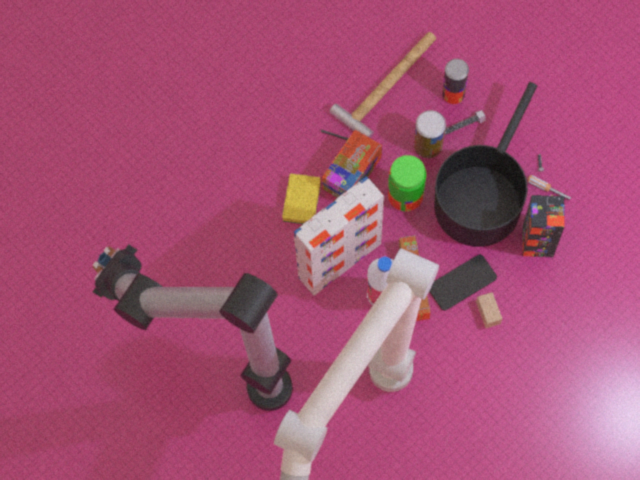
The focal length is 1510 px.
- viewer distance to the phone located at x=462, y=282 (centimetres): 331
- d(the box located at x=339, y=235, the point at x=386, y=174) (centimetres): 36
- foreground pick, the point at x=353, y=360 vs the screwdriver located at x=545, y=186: point at x=353, y=360
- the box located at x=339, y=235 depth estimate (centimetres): 309
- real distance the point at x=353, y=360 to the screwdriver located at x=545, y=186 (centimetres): 79
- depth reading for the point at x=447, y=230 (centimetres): 333
